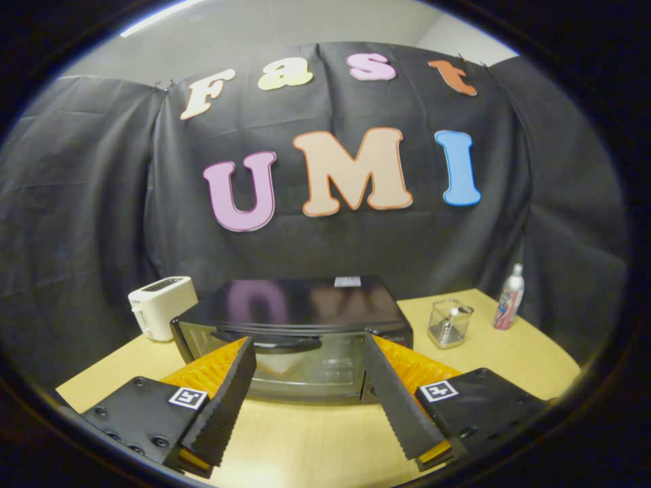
Prompt: So how far away from us is pixel (408, 160) in this picture (cm)?
Response: Roughly 67.5 centimeters.

Prompt: Is a white pop-up toaster in the frame?
Response: Yes.

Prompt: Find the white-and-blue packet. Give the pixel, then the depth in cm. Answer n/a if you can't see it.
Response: n/a

Prompt: Depth reading at pixel (368, 258) (cm)?
Response: Roughly 75.4 centimeters.

